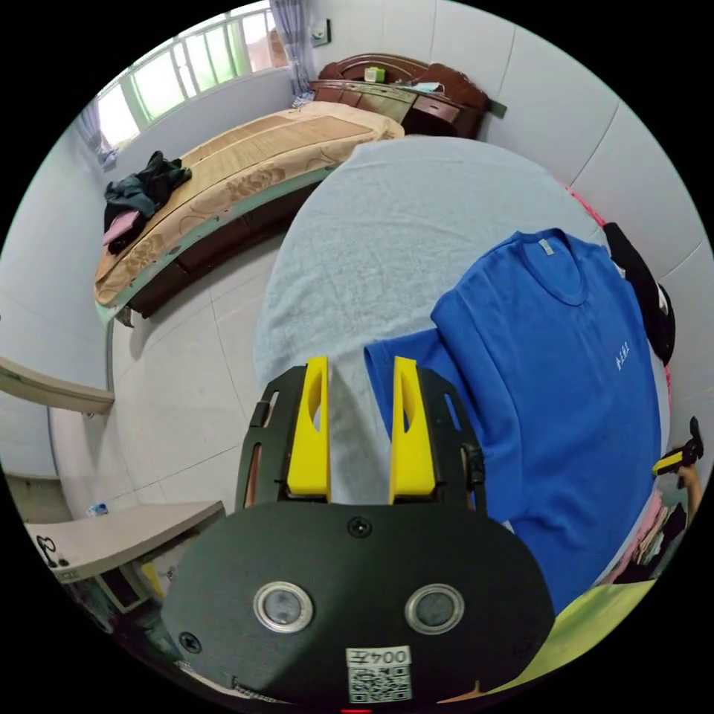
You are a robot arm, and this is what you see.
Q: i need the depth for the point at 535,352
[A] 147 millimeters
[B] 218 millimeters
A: B
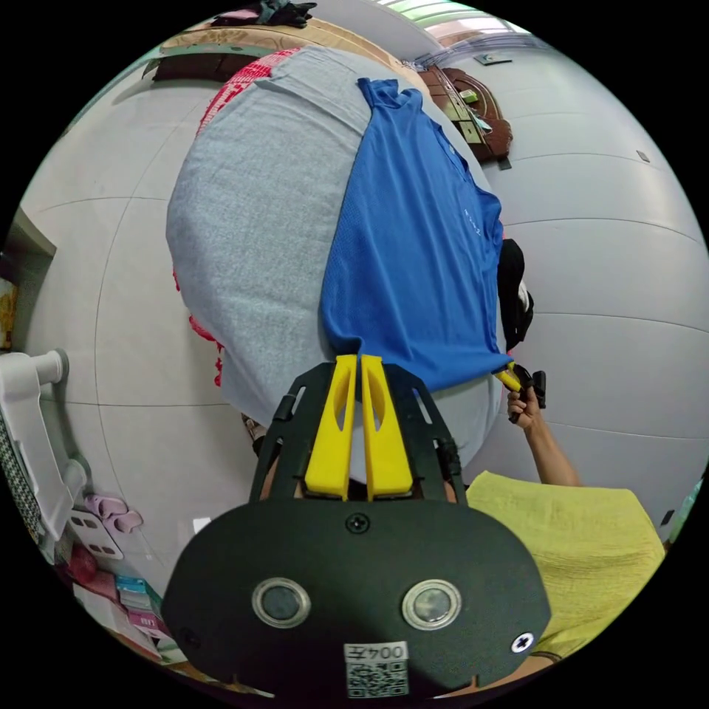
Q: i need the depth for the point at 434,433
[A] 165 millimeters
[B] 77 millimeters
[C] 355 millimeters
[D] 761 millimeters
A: B
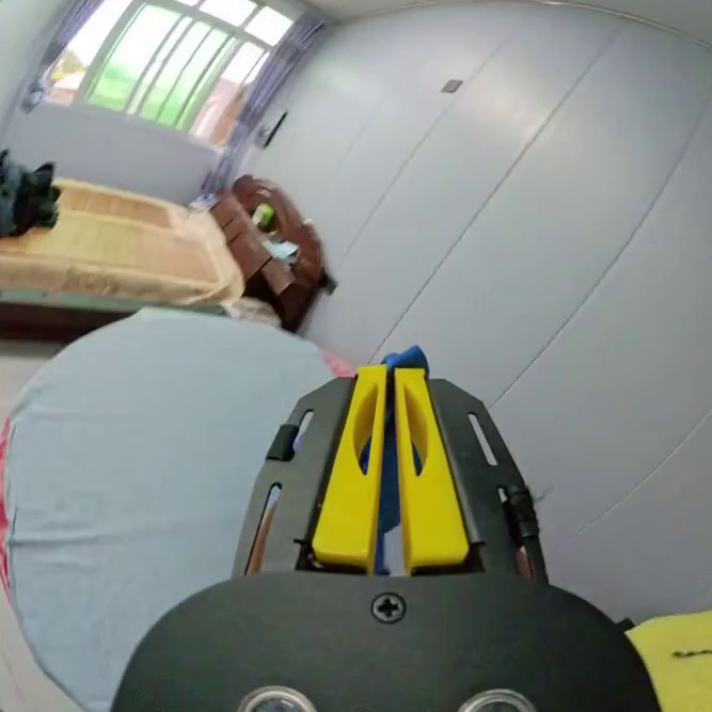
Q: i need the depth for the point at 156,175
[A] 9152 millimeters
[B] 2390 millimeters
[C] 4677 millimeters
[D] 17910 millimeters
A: B
